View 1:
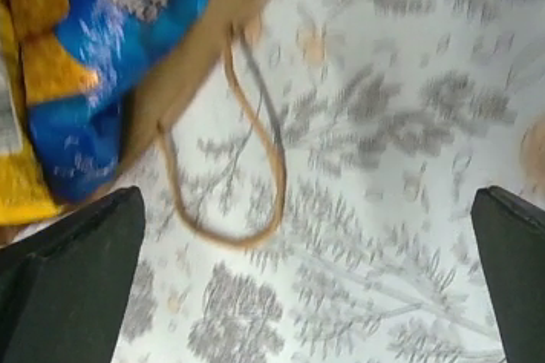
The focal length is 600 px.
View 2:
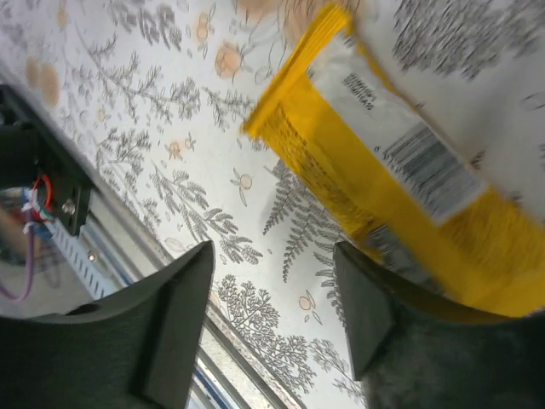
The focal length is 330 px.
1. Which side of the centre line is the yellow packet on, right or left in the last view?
Right.
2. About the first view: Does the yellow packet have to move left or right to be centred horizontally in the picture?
Right.
